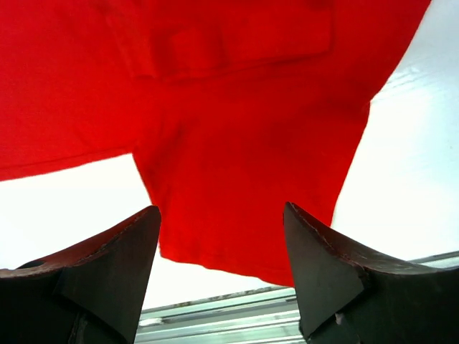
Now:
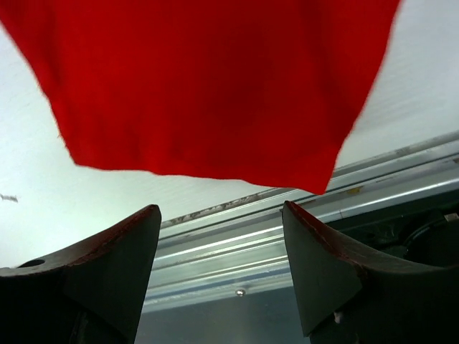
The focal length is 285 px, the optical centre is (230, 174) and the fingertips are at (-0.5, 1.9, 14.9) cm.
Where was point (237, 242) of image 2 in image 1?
[252, 321]
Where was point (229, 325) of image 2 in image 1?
out of view
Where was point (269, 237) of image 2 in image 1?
[277, 320]
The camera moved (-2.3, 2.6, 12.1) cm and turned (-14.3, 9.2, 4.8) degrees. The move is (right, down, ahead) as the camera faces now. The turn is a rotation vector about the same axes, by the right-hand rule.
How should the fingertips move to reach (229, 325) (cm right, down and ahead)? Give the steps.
Same point in image 1: out of view, so can't triangulate
Depth by eye: about 33.6 cm
Right of the camera: about -0.2 cm
Down from the camera: about 18.1 cm
Offset = (right, down, depth) - fingertips = (-0.2, 18.1, 33.6) - (-0.5, 1.9, 14.9) = (0.3, 16.2, 18.7) cm
Between the fingers? no
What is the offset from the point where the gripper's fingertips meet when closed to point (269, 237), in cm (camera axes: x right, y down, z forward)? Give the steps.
Same point in image 1: (277, 320)
Lens distortion: small
With the camera's turn undone = (277, 320) rotated by (14.3, -9.2, -4.8) degrees = (237, 235)
Parallax in x = 237 - 269 = -32 px
Pixels from centre = 237 - 230 = 7 px
Depth = (focal length * move right - pixels from centre * move ahead) / parallax = (285 * (-2.3) - 7 * 12.1) / (-32) = (-655.5 - 84.7) / (-32) = -740.2 / (-32) = 23.1 cm
Right of the camera = (x - centre x) * depth / focal length = (269 - 230) * 23.1 / 285 = 3.2 cm
Down from the camera = (y - centre y) * depth / focal length = (237 - 174) * 23.1 / 285 = 5.1 cm
Offset = (right, down, depth) - fingertips = (3.2, 5.1, 23.1) - (-0.5, 1.9, 14.9) = (3.7, 3.2, 8.2) cm
Between the fingers? no
